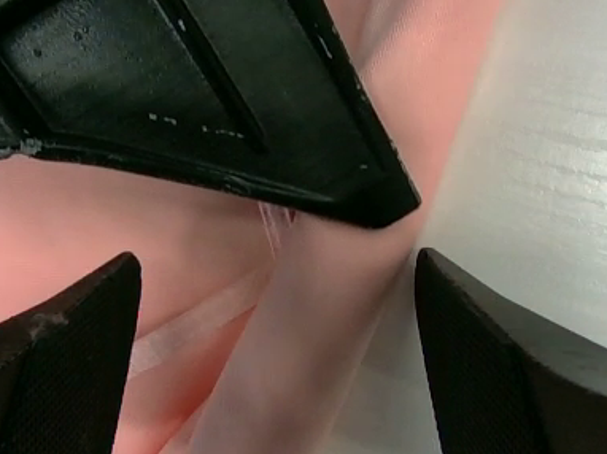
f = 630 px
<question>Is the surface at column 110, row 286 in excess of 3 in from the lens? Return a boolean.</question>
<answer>true</answer>
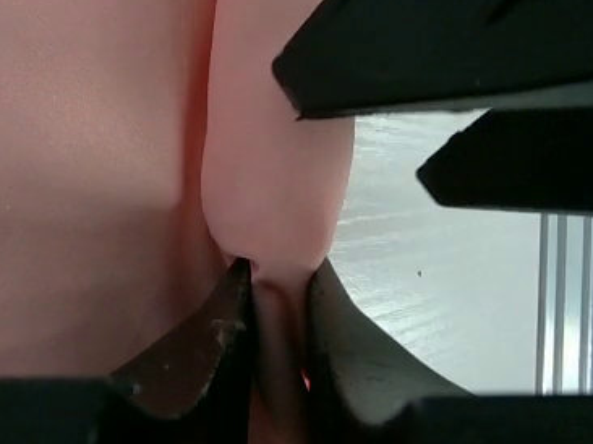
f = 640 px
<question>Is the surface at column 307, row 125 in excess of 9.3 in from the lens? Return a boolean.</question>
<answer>false</answer>
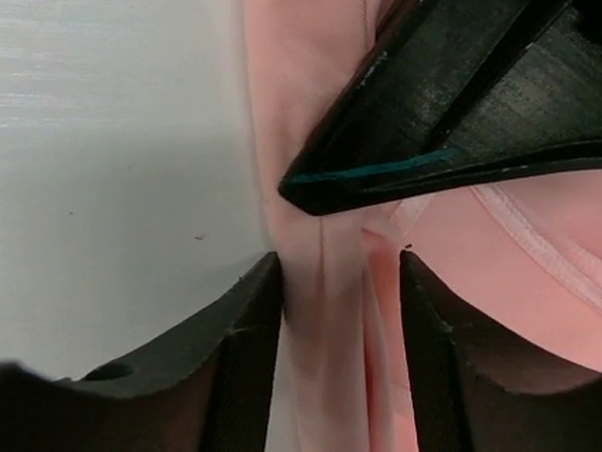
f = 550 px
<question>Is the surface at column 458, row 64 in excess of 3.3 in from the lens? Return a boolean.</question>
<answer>true</answer>
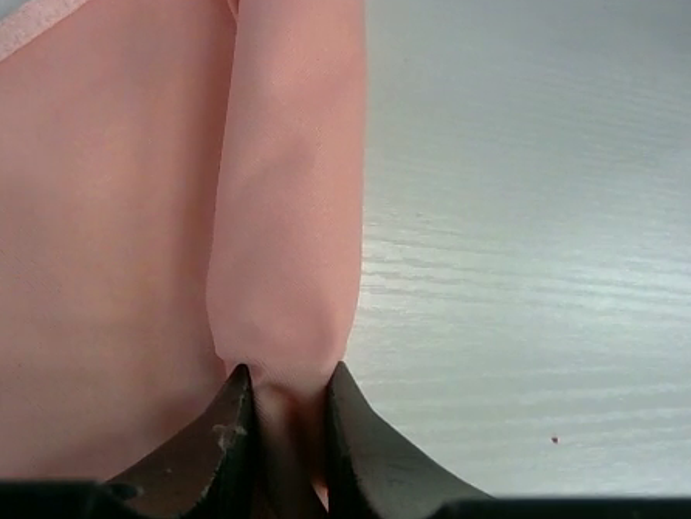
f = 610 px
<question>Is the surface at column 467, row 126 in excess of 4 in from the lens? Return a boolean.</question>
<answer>true</answer>
